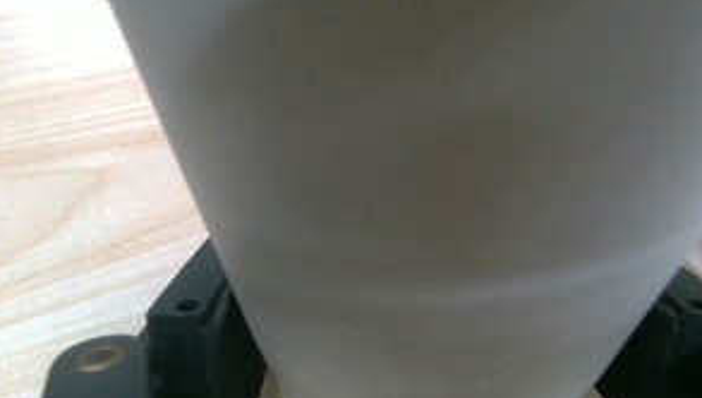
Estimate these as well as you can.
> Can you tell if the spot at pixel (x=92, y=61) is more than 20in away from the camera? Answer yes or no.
No.
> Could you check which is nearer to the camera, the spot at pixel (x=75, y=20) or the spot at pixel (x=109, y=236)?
spot at pixel (x=109, y=236)
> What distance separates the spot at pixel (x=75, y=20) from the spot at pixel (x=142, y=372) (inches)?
6.8
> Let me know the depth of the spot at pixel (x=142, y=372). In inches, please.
2.5
